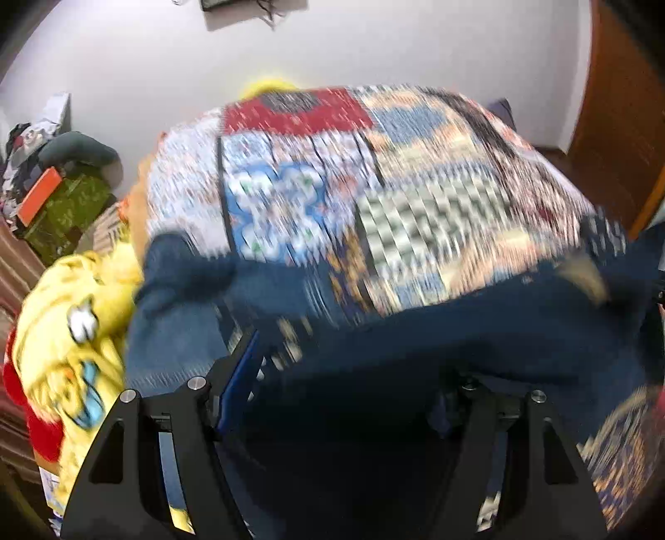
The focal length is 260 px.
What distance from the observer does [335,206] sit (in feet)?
1.026

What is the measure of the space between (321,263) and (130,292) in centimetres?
22.8

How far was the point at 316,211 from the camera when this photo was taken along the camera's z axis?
31.6 centimetres

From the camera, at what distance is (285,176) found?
0.292 meters

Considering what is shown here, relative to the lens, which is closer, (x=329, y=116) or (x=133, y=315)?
(x=133, y=315)

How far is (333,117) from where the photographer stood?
36.4cm

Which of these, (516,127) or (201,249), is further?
(516,127)

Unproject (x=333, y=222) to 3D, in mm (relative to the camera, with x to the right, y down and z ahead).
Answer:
(-1, -52, 293)

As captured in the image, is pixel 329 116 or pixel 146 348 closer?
pixel 146 348

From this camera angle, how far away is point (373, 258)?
24.4 cm

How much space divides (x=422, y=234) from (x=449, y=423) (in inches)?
7.87

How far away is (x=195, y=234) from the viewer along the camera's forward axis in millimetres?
257

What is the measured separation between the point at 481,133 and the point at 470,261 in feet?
0.861

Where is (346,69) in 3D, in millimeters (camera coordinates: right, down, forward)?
(57, -853, 857)

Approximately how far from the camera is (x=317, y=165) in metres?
0.313

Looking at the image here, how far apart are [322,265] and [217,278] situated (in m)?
0.113

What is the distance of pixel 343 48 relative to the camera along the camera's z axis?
2.531 ft
